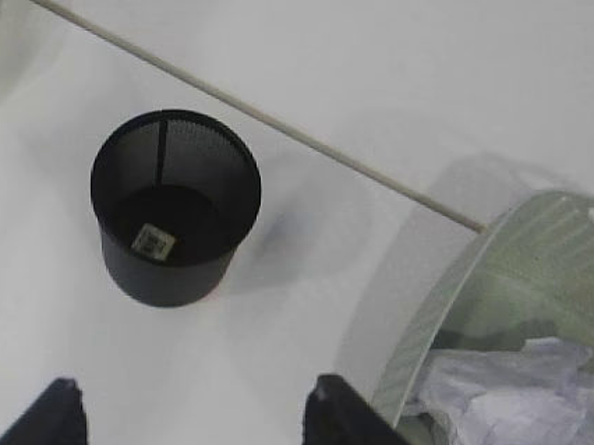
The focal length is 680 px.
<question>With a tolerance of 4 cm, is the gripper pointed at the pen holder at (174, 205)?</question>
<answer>no</answer>
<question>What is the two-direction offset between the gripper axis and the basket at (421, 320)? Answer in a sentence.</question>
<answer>Shift 13 cm right and 11 cm down.</answer>
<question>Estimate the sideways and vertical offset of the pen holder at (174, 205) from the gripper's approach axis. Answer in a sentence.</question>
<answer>You'd move 1 cm left and 8 cm down.</answer>
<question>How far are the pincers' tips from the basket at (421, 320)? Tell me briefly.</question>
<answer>Estimated at 27 cm.</answer>
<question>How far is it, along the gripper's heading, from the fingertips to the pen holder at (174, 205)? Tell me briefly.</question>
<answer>Around 30 cm forward.</answer>
